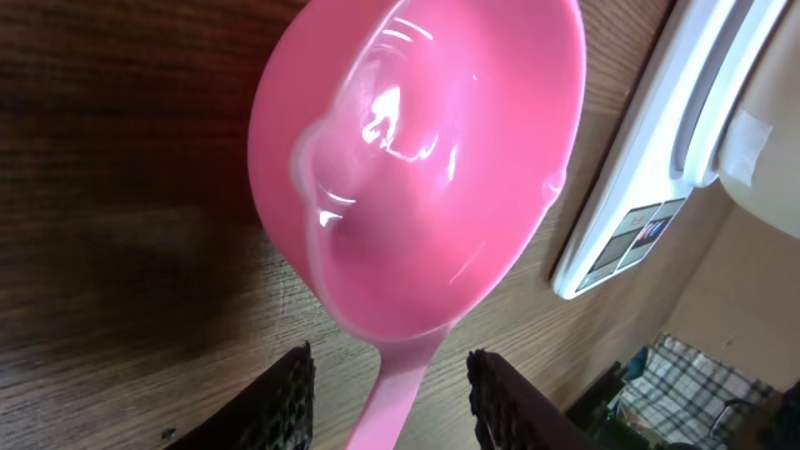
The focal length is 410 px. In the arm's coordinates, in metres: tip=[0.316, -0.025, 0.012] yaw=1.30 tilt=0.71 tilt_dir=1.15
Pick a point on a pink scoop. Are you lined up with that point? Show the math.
Pink scoop: pixel (420, 94)
Going straight down, the gripper lands at: (396, 369)
Offset right in the image: about 0.025 m
Offset up in the image: about 0.055 m
Image right, in the arm's axes = (cos(yaw), sin(yaw)) = (cos(1.30), sin(1.30)) = (0.267, 0.964)
Image up, in the arm's axes = (-sin(yaw), cos(yaw)) = (-0.964, 0.267)
Move = offset right * image right + offset up * image up = 0.025 * (0.267, 0.964) + 0.055 * (-0.964, 0.267) = (-0.046, 0.039) m
New position = tip + move = (0.316, -0.025) + (-0.046, 0.039) = (0.270, 0.014) m
Length of the move = sqrt((-0.046)^2 + 0.039^2) = 0.060 m
Lined up (within 0.02 m)? 0.060 >= 0.02, so no
